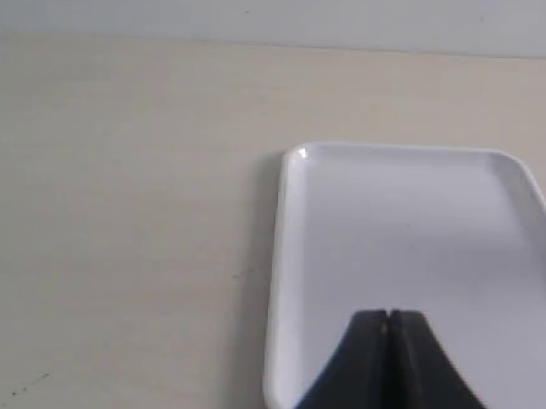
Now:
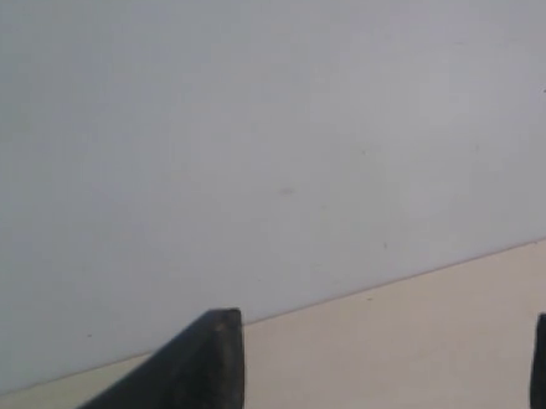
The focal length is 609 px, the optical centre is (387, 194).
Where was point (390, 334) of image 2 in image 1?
[470, 79]
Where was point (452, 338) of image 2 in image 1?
[519, 92]
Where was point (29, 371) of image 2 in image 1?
[199, 30]
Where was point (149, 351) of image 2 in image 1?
[284, 49]
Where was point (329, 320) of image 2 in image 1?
[423, 64]
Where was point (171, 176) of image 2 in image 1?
out of view
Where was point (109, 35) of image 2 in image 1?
out of view
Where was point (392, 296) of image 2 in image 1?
[476, 63]
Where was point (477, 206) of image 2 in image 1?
out of view
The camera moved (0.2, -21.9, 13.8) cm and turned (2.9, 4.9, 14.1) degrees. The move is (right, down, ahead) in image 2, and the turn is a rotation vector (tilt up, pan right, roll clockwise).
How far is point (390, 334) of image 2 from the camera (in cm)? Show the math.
Same point in image 1: (470, 79)
Lens distortion: small
Without the rotation = (470, 79) rotated by (-2.9, -4.9, -14.1) degrees = (391, 101)
Shift in y = 101 - 334 = -233 px
Pixels from centre = 101 - 194 = -93 px
Depth = (focal length × move down - pixels from centre × move ahead) / shift = (609 × (-21.9) - (-93) × 13.8) / (-233) = (-13337.1 - (-1283.4)) / (-233) = -12053.7 / (-233) = 51.7 cm
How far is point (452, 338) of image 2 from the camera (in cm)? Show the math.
Same point in image 1: (519, 92)
Lens distortion: small
Without the rotation = (519, 92) rotated by (-2.9, -4.9, -14.1) degrees = (441, 102)
Shift in y = 102 - 338 = -236 px
Pixels from centre = 102 - 194 = -92 px
Depth = (focal length × move down - pixels from centre × move ahead) / shift = (609 × (-21.9) - (-92) × 13.8) / (-236) = (-13337.1 - (-1269.6)) / (-236) = -12067.5 / (-236) = 51.1 cm
